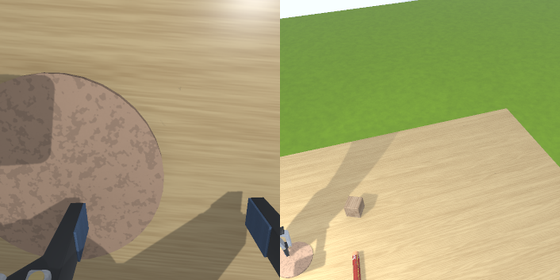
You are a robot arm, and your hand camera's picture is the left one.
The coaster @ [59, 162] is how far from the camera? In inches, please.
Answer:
4.4 inches
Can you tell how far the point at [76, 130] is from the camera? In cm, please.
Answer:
10.5 centimeters
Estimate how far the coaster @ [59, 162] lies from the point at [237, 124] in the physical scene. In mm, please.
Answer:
83 millimeters
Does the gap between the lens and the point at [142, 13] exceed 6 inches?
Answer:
No
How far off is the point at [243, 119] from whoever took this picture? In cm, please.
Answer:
10.6 centimeters
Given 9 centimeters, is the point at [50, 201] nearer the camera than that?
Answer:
No
